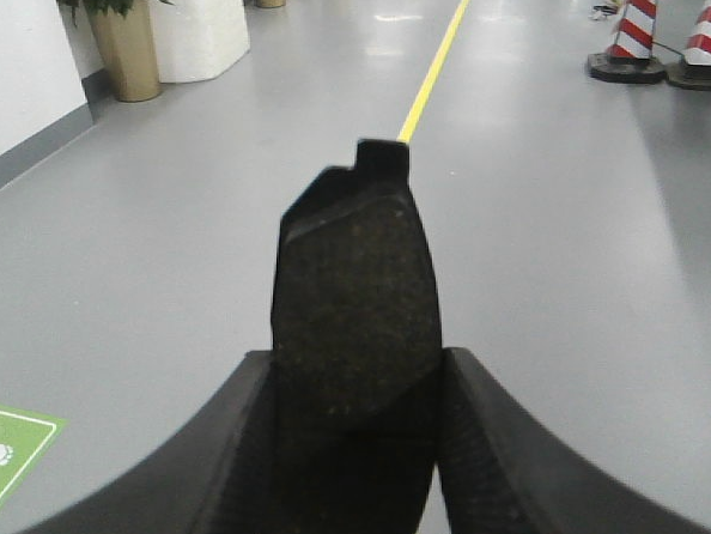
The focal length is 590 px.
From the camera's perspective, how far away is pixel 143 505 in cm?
7.6

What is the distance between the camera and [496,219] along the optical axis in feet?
6.865

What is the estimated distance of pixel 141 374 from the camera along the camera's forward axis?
1.542 meters

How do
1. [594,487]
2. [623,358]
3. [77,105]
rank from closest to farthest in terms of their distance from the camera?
[594,487] < [623,358] < [77,105]

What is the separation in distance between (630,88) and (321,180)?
3439 millimetres

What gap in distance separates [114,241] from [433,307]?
6.932 feet

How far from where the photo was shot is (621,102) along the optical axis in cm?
294.9

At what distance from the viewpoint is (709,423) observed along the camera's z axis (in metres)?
1.379

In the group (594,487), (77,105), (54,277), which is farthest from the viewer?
(77,105)

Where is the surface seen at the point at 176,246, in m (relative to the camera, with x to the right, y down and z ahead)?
(-0.608, -0.072, 2.008)

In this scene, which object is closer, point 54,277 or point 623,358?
point 623,358

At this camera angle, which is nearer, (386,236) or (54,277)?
(386,236)

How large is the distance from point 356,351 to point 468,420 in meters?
0.026

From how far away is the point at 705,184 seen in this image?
2264 millimetres

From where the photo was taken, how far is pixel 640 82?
3136 millimetres

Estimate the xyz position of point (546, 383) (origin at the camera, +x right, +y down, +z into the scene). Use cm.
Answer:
(47.1, 28.8, 147.7)

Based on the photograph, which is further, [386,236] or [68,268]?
[68,268]

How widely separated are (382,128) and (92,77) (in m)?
1.567

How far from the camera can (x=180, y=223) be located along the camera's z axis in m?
2.126

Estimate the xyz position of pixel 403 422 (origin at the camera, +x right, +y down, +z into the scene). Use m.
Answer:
(0.010, 0.031, 0.121)

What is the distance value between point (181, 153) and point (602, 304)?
1.822m

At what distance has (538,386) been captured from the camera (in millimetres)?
1474

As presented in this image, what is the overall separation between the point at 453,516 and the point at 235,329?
1.595 metres
